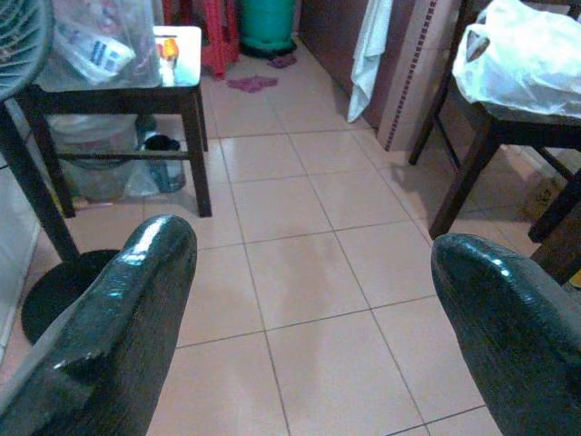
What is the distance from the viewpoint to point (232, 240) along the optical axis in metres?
1.043

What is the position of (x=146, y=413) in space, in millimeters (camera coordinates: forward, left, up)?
(73, 29, -39)

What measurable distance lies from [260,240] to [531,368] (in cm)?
99.9

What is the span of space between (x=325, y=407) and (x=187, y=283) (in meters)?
0.774

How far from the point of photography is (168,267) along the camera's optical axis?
0.261 feet

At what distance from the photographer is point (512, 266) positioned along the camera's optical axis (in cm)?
7.6

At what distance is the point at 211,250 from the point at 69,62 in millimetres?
534

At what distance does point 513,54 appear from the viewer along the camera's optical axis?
2.710 feet

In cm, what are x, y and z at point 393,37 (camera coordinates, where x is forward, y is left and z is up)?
(128.1, -34.6, 62.7)

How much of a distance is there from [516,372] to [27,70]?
563 mm

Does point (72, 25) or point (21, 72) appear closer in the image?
point (21, 72)

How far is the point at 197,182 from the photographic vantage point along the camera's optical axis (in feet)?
3.270

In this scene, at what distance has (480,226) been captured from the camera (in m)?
1.194

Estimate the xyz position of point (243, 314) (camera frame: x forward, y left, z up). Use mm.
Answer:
(892, 121, -233)

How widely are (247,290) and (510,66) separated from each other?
2.664 ft

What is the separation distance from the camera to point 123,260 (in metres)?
0.074

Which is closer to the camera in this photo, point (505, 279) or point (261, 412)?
point (505, 279)

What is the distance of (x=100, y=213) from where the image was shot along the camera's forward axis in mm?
1057

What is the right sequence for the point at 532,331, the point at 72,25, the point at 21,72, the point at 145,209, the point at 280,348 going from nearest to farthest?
1. the point at 532,331
2. the point at 21,72
3. the point at 72,25
4. the point at 280,348
5. the point at 145,209

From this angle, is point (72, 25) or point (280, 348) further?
point (280, 348)

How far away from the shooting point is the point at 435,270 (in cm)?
10.2

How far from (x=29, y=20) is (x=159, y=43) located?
530 mm

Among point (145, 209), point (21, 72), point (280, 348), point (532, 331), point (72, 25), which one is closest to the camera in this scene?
point (532, 331)
